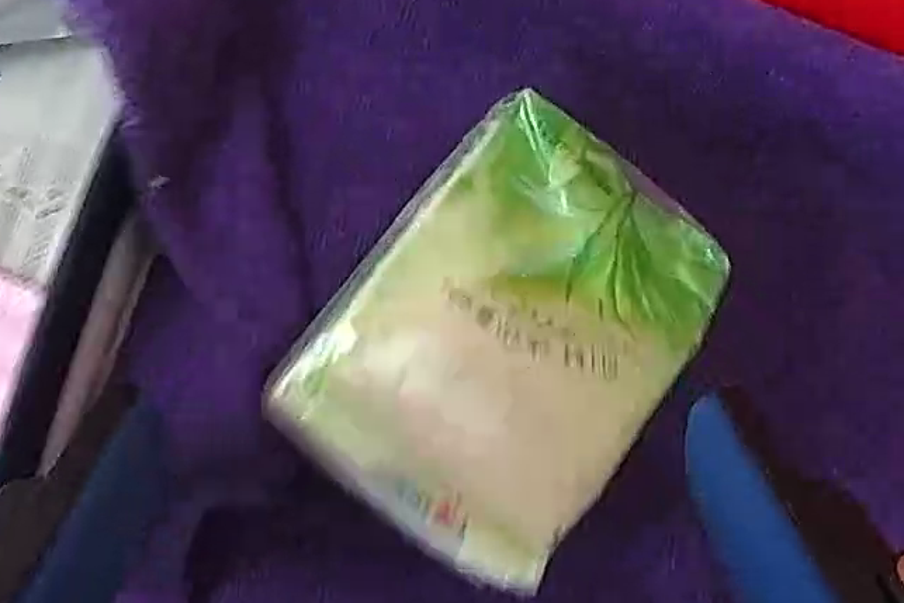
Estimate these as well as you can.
**Is the green packet's width under 1in?**
no

**camera to the green packet distance pls
(Unit: inches) Just the number.**
5.4

